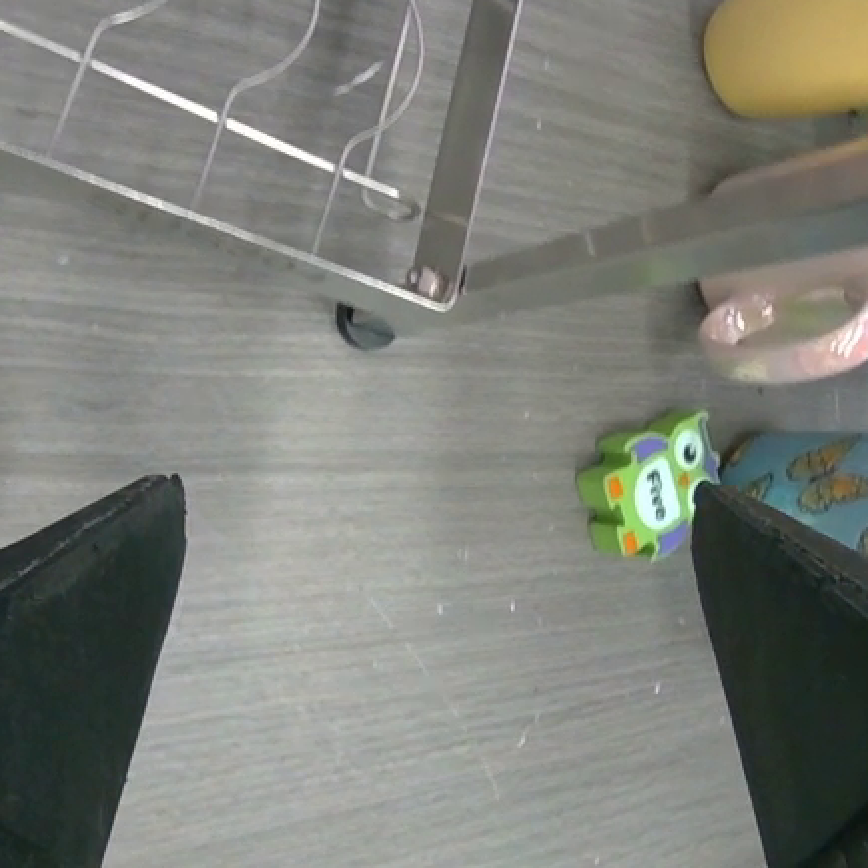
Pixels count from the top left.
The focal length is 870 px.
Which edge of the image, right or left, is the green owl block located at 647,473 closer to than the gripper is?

right

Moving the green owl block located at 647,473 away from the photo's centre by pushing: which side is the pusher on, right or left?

left

